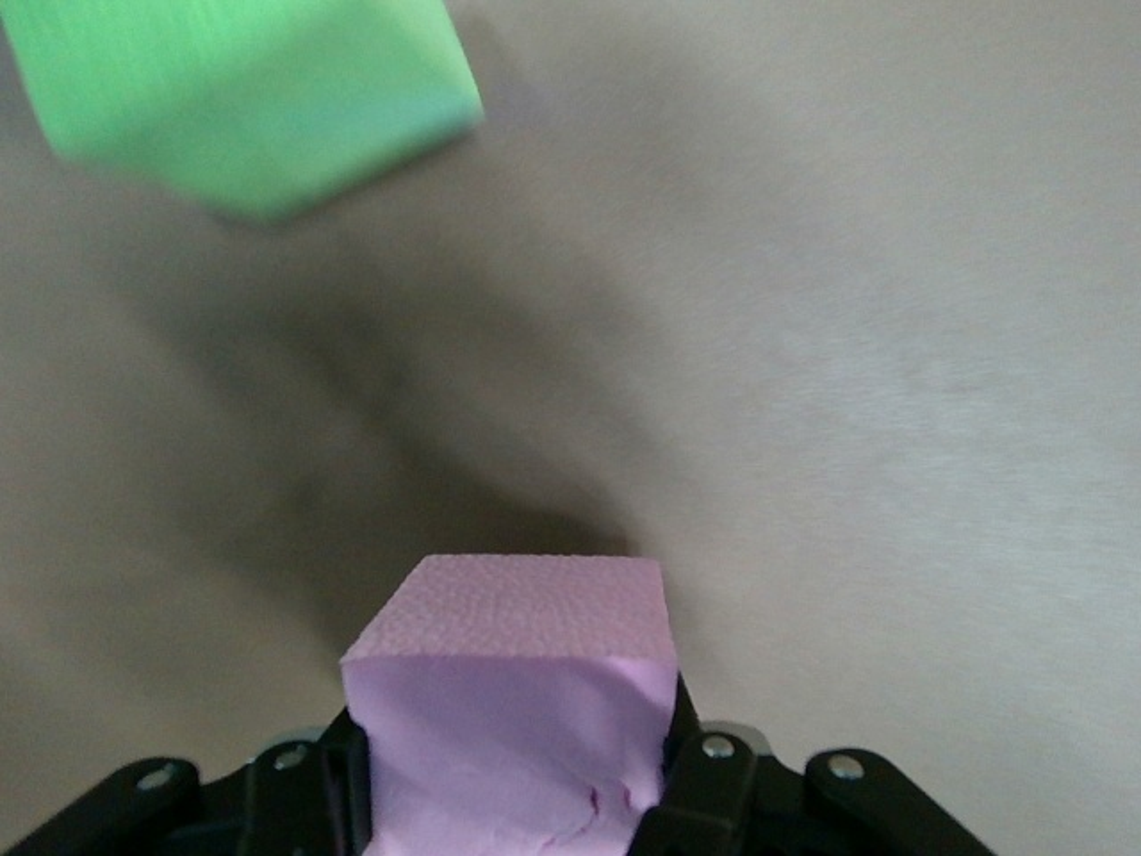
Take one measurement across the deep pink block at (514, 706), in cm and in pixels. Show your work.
True size ≈ 5.3 cm
Edge pixels: (350, 706), (673, 706)
Size in pixels = 673 − 350 = 323 px
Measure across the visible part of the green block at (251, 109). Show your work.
True size ≈ 9.6 cm
Edge pixels: (36, 109), (480, 109)
Size in pixels = 480 − 36 = 444 px
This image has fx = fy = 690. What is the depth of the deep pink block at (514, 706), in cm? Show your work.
Distance from the camera = focal length × true size / size in pixels = 690 × 5.3 / 323 = 11.3 cm
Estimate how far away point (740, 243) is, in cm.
17.5
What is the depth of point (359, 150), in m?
0.166
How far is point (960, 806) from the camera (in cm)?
18.2
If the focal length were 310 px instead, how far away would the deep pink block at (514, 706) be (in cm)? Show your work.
Distance from the camera = focal length × true size / size in pixels = 310 × 5.3 / 323 = 5.1 cm
